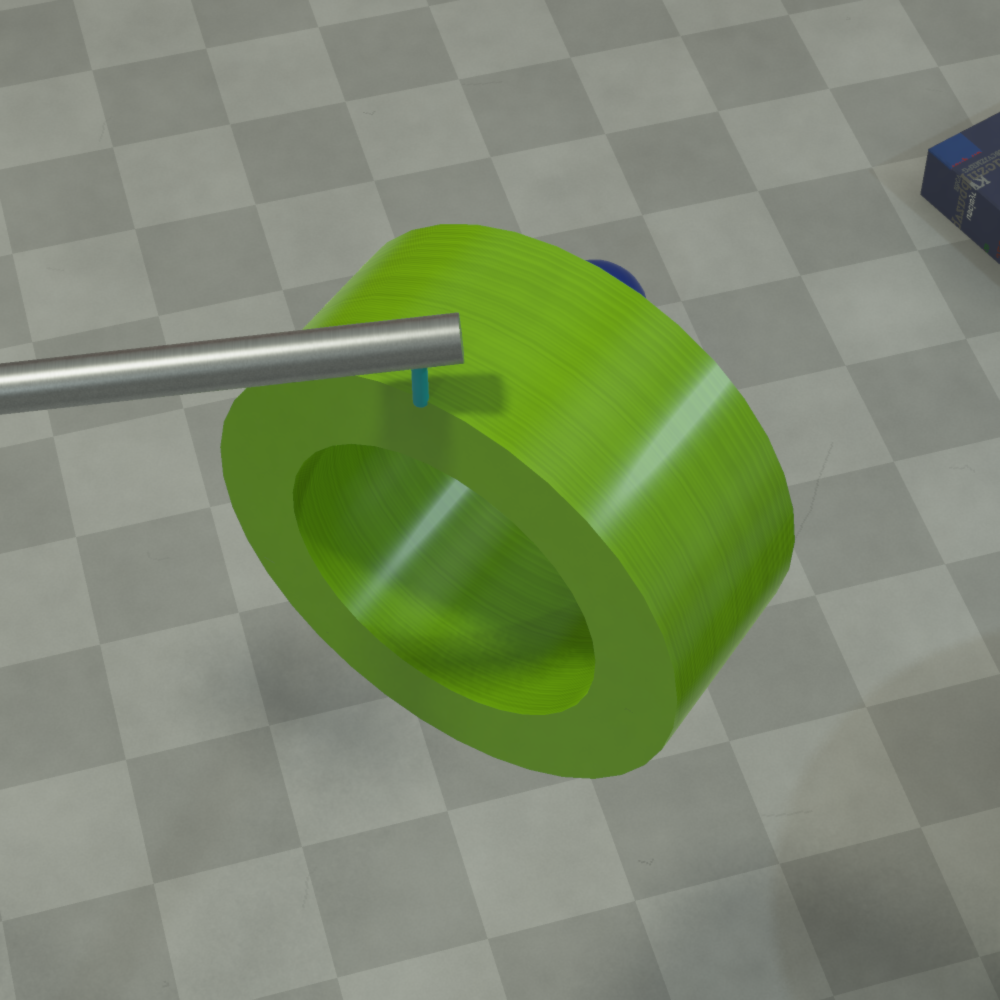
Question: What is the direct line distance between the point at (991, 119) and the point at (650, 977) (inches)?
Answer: 16.1 inches

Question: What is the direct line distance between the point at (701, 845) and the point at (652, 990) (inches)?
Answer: 2.3 inches

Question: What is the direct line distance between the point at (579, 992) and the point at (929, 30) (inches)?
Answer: 19.7 inches

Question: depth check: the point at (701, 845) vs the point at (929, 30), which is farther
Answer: the point at (929, 30)

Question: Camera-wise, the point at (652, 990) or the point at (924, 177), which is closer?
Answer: the point at (652, 990)

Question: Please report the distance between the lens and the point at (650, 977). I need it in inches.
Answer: 31.4 inches

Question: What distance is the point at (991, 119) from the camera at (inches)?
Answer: 39.9 inches

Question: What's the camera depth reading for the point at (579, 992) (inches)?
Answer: 31.3 inches

